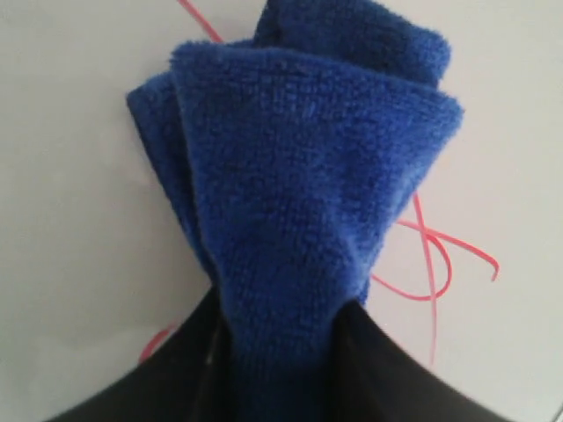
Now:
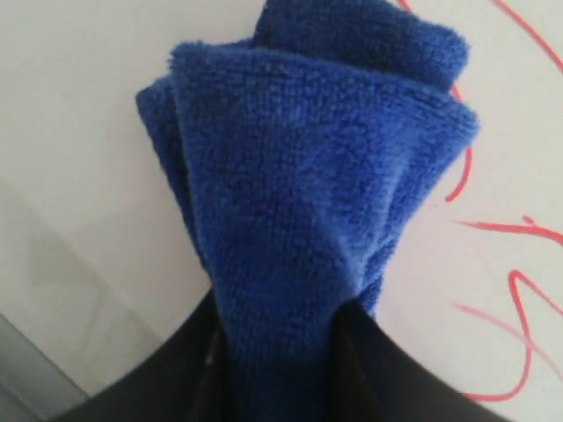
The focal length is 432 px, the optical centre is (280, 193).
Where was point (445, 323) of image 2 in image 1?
hidden
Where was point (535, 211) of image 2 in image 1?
hidden
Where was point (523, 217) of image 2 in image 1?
hidden
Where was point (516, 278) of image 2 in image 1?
hidden
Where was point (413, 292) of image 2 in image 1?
hidden
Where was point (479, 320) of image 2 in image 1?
hidden
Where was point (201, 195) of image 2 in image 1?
moved
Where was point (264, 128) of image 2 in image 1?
moved
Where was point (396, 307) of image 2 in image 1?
hidden
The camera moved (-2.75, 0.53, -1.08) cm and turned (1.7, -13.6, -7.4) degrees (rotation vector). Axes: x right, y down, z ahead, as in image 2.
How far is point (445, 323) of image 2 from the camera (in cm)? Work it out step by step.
In image 1: hidden, so can't triangulate
Depth by eye ≈ 15.3 cm
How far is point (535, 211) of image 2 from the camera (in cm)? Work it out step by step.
In image 1: hidden, so can't triangulate
Depth by eye ≈ 15.0 cm
